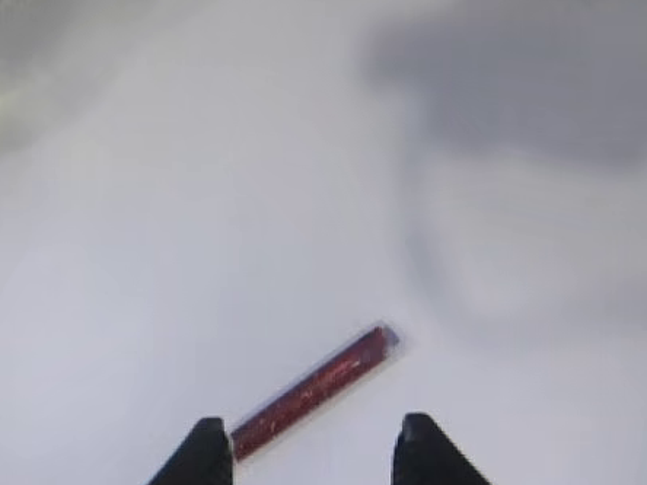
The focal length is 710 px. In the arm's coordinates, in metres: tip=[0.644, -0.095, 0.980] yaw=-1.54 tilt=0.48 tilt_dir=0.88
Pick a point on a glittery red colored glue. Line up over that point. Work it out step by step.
Glittery red colored glue: pixel (315, 391)
Spot straight below the gripper: (463, 298)
Error right in the image ≈ -0.059 m
Error up in the image ≈ -0.041 m
Image right, in the arm's axes = (cos(yaw), sin(yaw)) = (cos(-1.54), sin(-1.54)) = (0.031, -1.000)
Image up, in the arm's axes = (-sin(yaw), cos(yaw)) = (1.000, 0.031)
Move = error right * image right + error up * image up = -0.059 * (0.031, -1.000) + (-0.041) * (1.000, 0.031) = (-0.043, 0.058) m
Target = tip + move = (0.644, -0.095) + (-0.043, 0.058) = (0.601, -0.037) m
Length of the move = sqrt((-0.043)^2 + 0.058^2) = 0.072 m
Lined up already (within 0.02 m)? 0.072 >= 0.02, so no
